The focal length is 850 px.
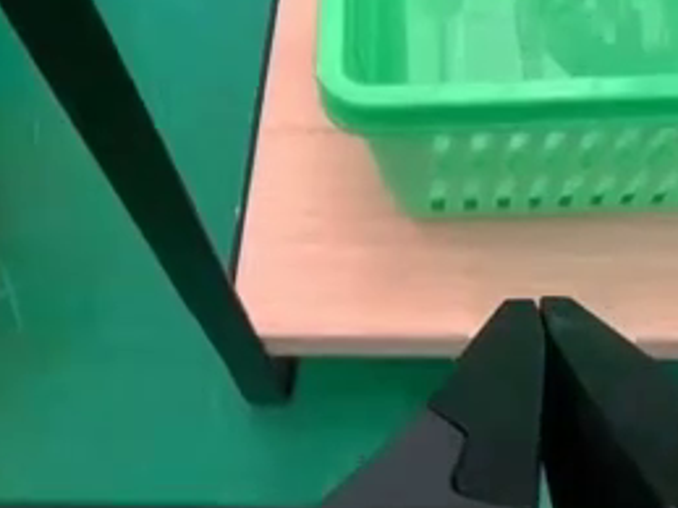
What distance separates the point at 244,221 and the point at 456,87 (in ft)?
0.26

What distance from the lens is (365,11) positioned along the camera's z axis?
167mm

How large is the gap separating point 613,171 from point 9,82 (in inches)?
8.00

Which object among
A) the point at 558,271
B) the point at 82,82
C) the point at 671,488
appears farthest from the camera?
the point at 558,271

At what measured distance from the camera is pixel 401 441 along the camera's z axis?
0.227ft

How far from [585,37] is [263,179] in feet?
0.29

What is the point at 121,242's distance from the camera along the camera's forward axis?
0.25 metres

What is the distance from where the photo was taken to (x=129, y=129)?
11.9cm

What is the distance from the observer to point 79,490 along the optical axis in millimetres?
223

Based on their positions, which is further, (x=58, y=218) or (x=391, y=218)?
(x=58, y=218)

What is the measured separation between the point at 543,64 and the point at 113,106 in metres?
0.13

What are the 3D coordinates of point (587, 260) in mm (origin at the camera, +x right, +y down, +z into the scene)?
(57, 2, 189)

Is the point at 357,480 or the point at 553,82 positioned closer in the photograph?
the point at 357,480

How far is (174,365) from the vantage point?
23.6 cm

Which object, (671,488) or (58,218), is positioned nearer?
(671,488)

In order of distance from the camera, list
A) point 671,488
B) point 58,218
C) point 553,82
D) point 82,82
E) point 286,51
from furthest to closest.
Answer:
point 58,218, point 286,51, point 553,82, point 82,82, point 671,488

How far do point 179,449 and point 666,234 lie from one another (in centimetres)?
13.2

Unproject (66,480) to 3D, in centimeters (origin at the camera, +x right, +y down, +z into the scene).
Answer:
(-6.6, 5.5, 22.4)

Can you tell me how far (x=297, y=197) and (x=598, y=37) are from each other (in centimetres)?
8.7

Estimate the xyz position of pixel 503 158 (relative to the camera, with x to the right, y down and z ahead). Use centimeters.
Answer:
(3.2, -1.8, 15.9)

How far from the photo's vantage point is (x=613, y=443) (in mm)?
69

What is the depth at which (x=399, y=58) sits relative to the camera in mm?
206

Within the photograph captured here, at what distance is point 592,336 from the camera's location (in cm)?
8.9
